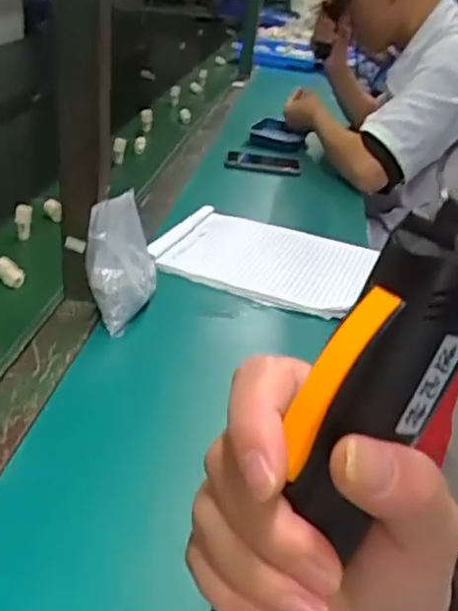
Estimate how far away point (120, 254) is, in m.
0.67
